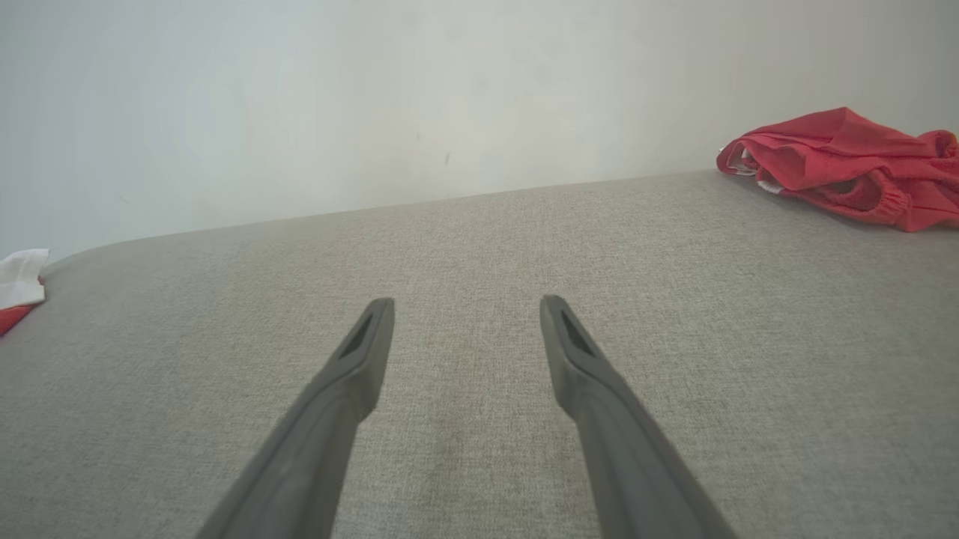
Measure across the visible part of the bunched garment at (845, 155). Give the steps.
True size: about 6.3 cm
Edge pixels: (833, 212), (855, 113)
Size in pixels = sqrt((855 - 833)^2 + (212 - 113)^2) = 101 px
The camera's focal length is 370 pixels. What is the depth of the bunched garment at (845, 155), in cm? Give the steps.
Depth = focal length * true size / size in pixels = 370 * 6.3 / 101 = 23.1 cm
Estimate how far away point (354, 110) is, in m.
0.49
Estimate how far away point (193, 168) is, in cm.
55.9
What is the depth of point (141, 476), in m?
0.17
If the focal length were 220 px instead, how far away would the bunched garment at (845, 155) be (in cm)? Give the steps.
Depth = focal length * true size / size in pixels = 220 * 6.3 / 101 = 13.7 cm
